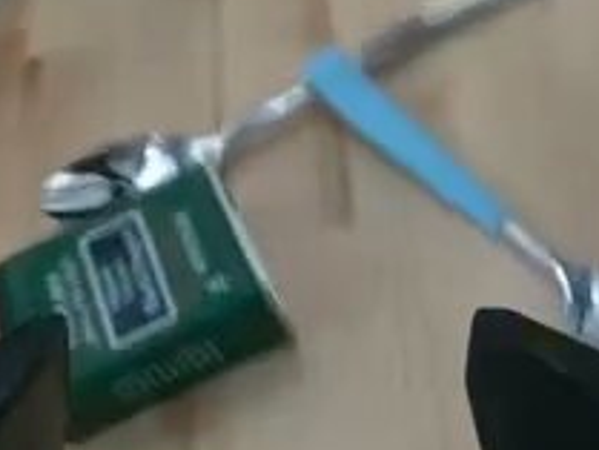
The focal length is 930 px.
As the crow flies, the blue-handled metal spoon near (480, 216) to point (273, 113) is 9 cm.
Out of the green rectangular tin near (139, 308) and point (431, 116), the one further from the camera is point (431, 116).
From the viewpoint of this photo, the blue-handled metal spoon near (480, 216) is 29 cm away.
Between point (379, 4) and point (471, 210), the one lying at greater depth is point (379, 4).
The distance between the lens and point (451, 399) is 26 cm.
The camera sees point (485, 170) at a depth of 30 cm.
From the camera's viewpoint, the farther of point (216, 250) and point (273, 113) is point (273, 113).
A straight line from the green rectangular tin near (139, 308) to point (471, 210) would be 10 cm long.
